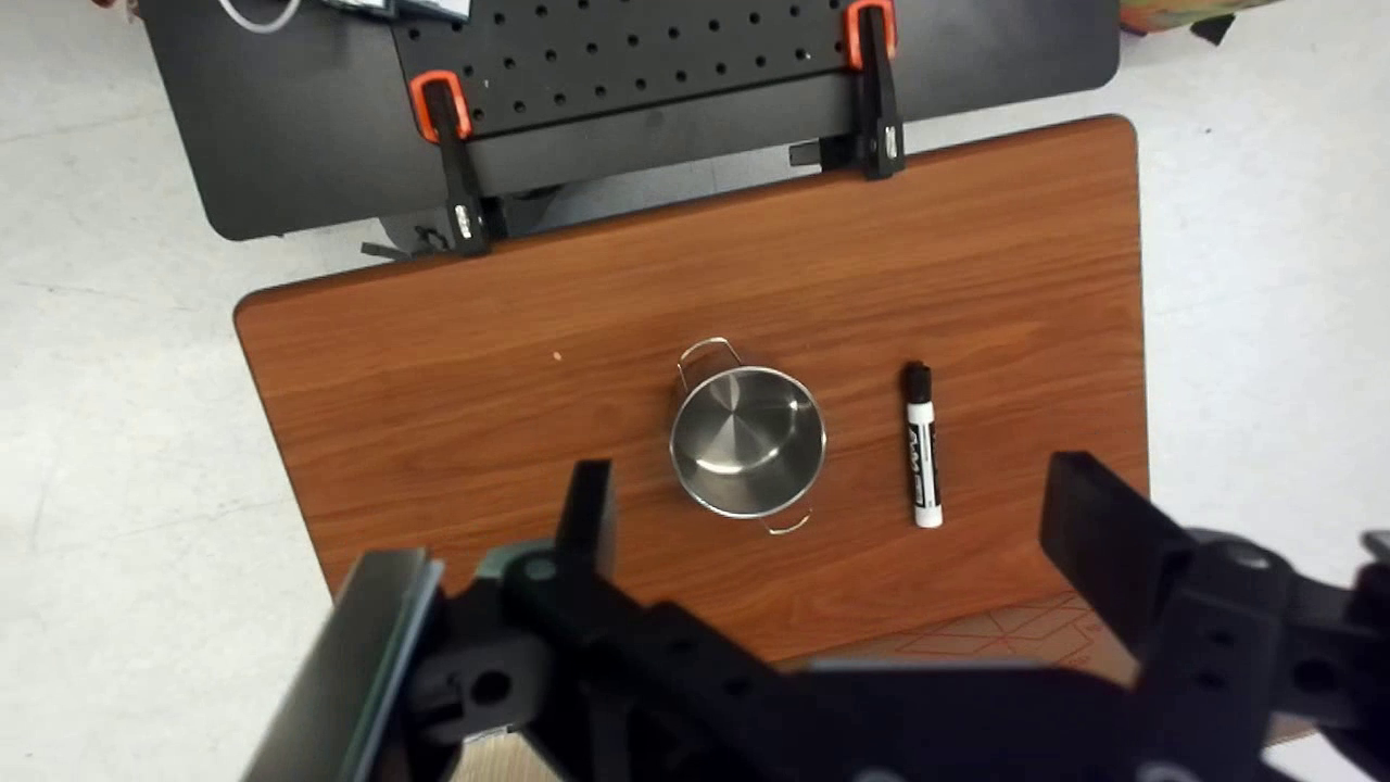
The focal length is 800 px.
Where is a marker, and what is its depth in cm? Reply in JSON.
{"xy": [914, 373], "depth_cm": 56.6}
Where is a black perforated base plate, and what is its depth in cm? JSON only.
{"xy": [561, 61], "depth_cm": 49.6}
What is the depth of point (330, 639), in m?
0.097
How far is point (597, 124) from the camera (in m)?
0.515
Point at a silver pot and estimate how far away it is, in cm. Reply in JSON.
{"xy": [750, 427], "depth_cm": 55.7}
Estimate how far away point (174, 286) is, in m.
1.213
